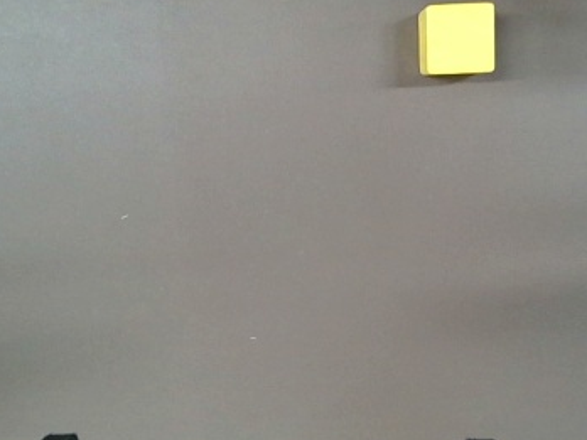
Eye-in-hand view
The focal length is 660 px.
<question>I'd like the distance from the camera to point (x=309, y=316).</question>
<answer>57.1 cm</answer>
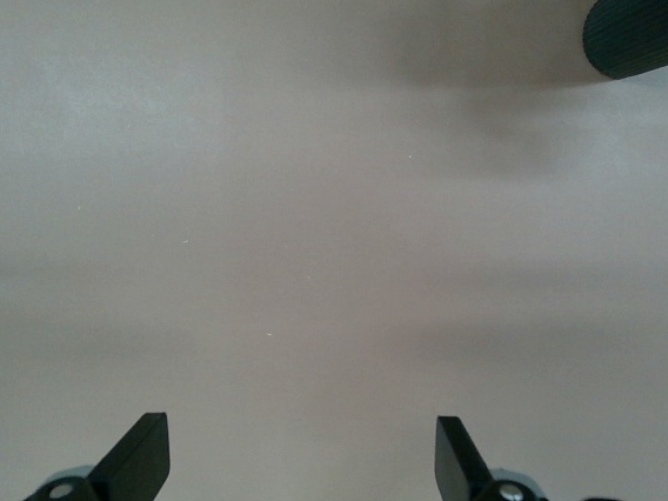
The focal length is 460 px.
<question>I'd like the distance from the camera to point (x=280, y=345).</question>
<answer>57.3 cm</answer>
